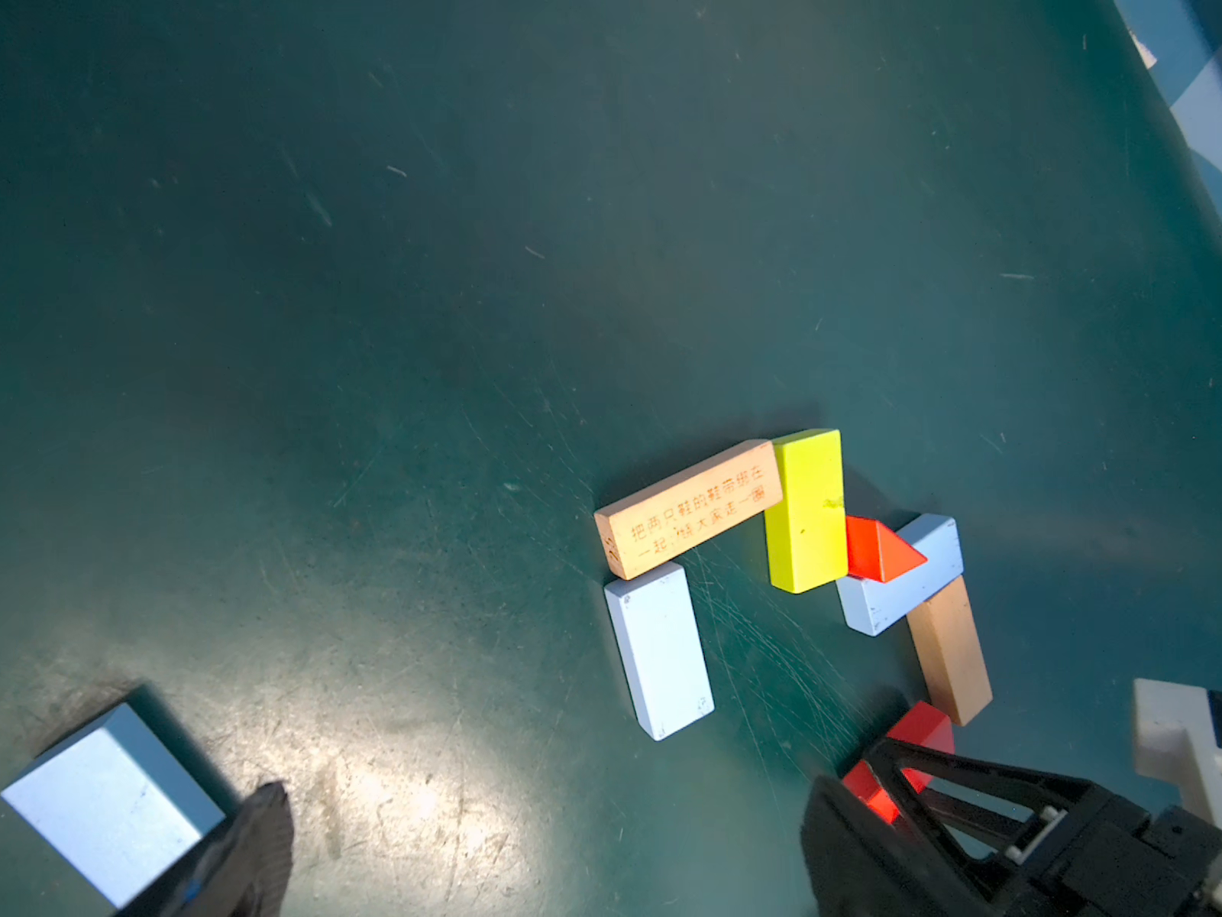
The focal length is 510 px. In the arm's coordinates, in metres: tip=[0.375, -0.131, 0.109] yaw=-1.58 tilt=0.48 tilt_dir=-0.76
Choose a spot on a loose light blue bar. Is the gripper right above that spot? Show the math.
Loose light blue bar: at (108, 800)
Spot straight below the gripper: (464, 589)
Offset right in the image ≈ -0.105 m
Offset up in the image ≈ -0.043 m
Image right, in the arm's axes = (cos(yaw), sin(yaw)) = (cos(-1.58), sin(-1.58)) = (-0.009, -1.000)
Image up, in the arm's axes = (-sin(yaw), cos(yaw)) = (1.000, -0.009)
Move = offset right * image right + offset up * image up = -0.105 * (-0.009, -1.000) + (-0.043) * (1.000, -0.009) = (-0.042, 0.105) m
New position = tip + move = (0.375, -0.131) + (-0.042, 0.105) = (0.333, -0.026) m
Length of the move = sqrt((-0.042)^2 + 0.105^2) = 0.113 m
Lined up (within 0.02 m)? 0.113 >= 0.02, so no
